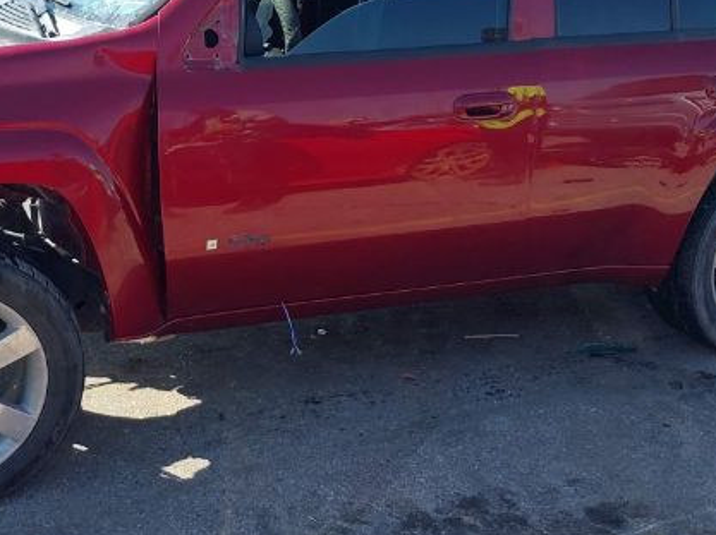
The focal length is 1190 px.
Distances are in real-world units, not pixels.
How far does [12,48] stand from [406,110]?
4.25ft

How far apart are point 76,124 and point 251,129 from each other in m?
0.56

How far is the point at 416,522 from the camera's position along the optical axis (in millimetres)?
3726

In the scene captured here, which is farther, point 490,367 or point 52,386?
point 490,367

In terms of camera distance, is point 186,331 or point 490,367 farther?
point 490,367

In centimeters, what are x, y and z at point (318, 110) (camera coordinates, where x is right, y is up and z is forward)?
(-13, 51, 381)

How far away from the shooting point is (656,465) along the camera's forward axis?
417 cm

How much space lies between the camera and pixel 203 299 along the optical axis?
12.9ft

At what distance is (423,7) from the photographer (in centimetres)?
408

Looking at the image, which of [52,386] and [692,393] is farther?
[692,393]

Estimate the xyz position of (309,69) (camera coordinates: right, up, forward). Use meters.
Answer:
(-0.16, 0.64, 3.82)

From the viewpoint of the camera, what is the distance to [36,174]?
3.45 meters

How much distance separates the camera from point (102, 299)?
383cm

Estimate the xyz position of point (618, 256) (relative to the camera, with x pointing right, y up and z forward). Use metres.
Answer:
(1.00, 0.05, 4.69)

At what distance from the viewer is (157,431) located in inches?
164

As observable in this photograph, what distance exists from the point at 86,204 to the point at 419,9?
1352mm

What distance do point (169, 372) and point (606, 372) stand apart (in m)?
1.75

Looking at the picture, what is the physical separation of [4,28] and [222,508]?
174 cm

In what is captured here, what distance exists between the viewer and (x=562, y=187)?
14.3ft

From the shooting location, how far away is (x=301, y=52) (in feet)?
12.6

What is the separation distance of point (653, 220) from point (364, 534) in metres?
1.80
